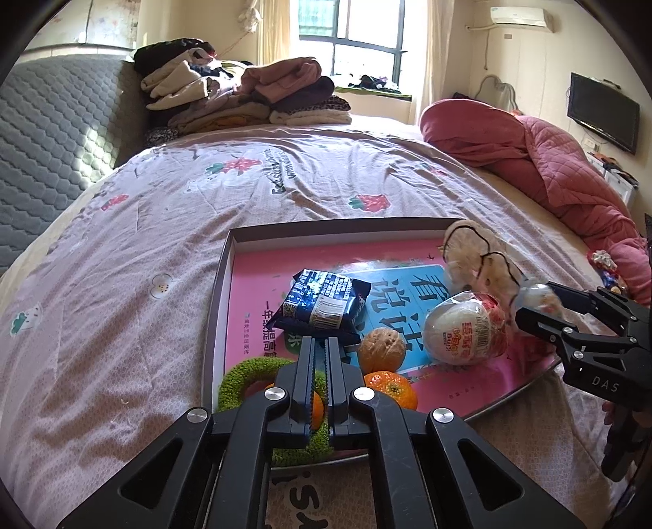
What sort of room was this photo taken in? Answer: It was taken in a bedroom.
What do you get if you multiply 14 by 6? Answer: Multiplying 14 by 6 gives 84.
closer to camera: the pink strawberry-print sheet near (x=285, y=183) or point (x=477, y=113)? Answer: pink strawberry-print sheet near (x=285, y=183)
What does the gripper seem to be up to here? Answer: Picking up small items
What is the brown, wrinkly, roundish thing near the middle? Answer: It looks like a walnut.
How far do you reckon the walnut near (x=382, y=349) is from point (x=411, y=112), in cm? Number only. Answer: 315.2
Any idea how far the pink strawberry-print sheet near (x=285, y=183) is from point (x=268, y=358), in cm? Number only. Answer: 33.1
what depth is the walnut near (x=382, y=349) at
[cm] Number only. Answer: 15.2
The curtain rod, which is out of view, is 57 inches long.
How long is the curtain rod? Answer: The curtain rod is 57 inches long.
